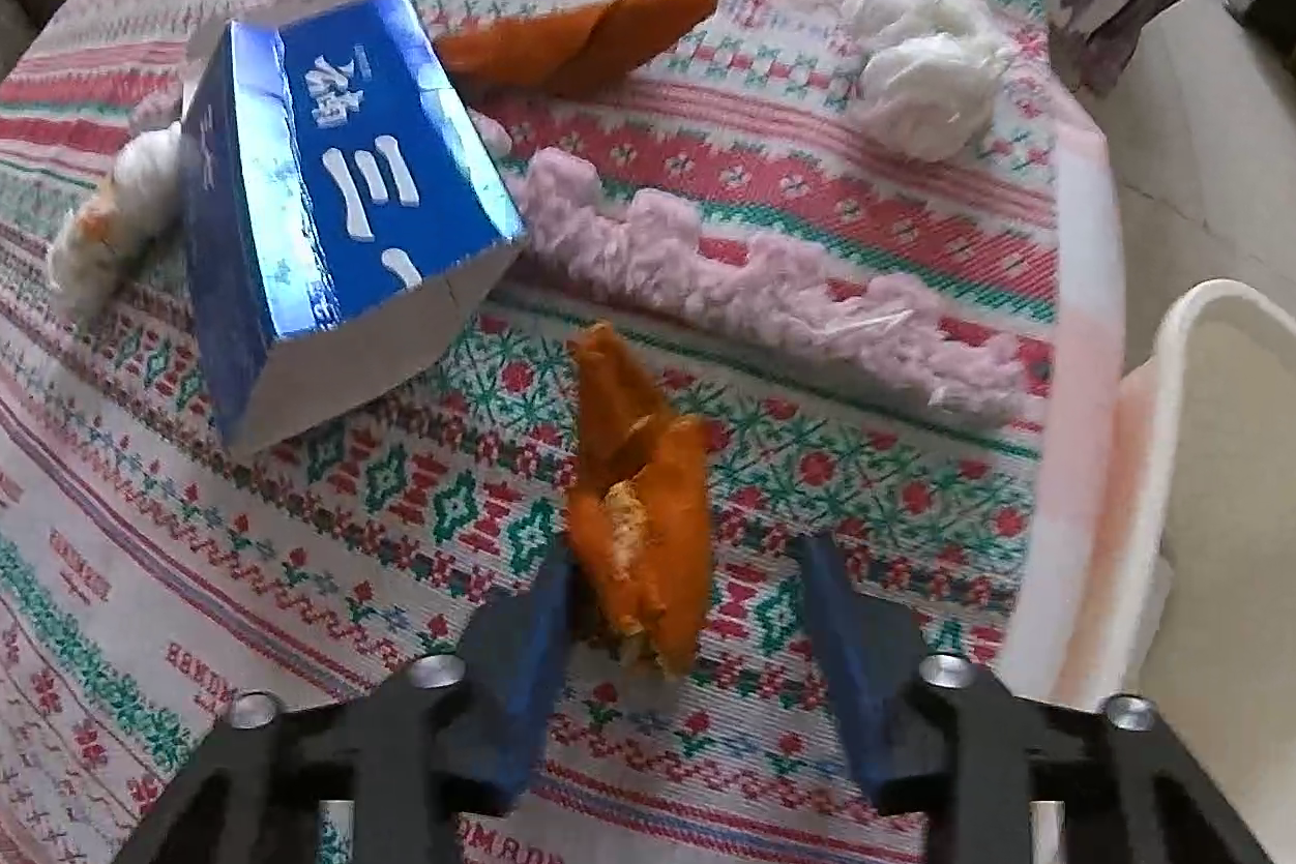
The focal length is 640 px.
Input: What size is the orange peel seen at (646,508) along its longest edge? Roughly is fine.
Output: approximately 56 millimetres
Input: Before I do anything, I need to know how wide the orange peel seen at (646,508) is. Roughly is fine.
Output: approximately 26 millimetres
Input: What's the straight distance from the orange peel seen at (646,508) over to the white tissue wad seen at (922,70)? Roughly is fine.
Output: approximately 115 millimetres
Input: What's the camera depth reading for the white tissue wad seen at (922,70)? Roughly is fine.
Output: approximately 128 millimetres
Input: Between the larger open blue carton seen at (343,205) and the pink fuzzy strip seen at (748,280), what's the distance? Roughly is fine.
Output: approximately 85 millimetres
